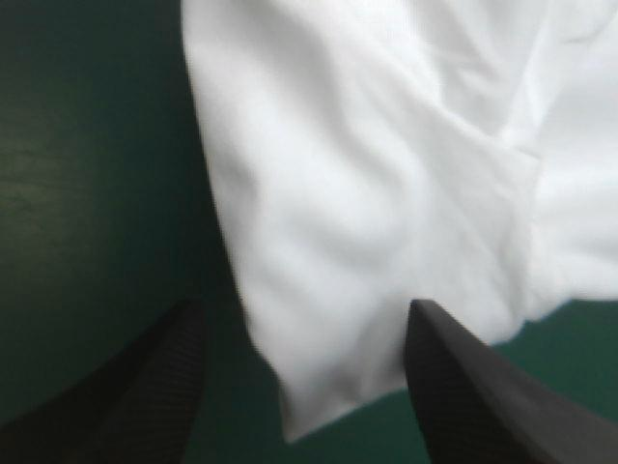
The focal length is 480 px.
Input: distance from the flat T-shirt at [386, 164] to the surface at [416, 182] in cm?
Output: 0.9 cm
Input: How much further away from here is the surface at [166, 223] than the surface at [421, 417] in cm?
Output: 3.9 cm
Input: how far is it the surface at [421, 417] to the surface at [83, 427]
I need it in cm.
Output: 7.3 cm
Input: Checking: how far is the flat T-shirt at [386, 164] from my camera right now in cm?
Output: 11.7 cm
Input: Estimate how far from the lens the surface at [58, 265] is. I need it in cm.
Output: 14.6 cm
Input: What's the spatial distance between the surface at [58, 265] and the surface at [166, 223] in cm?
Output: 3.5 cm
